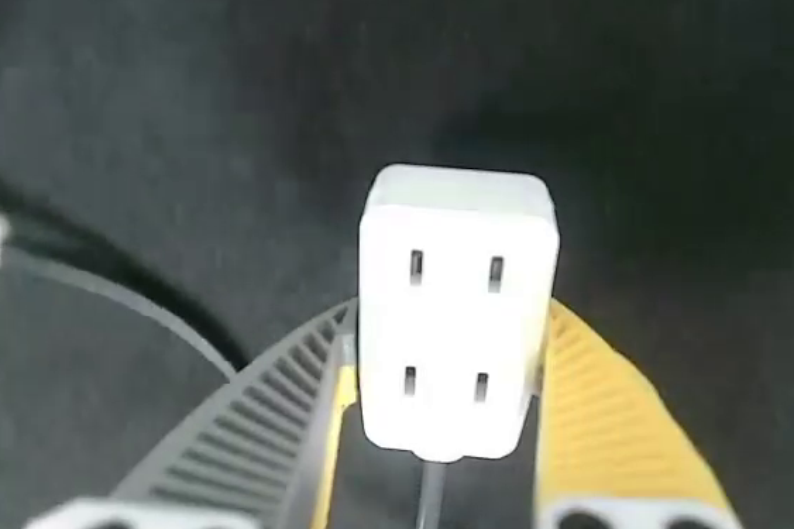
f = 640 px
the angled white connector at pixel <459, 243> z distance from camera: 0.099 metres
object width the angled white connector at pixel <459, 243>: 0.031 metres
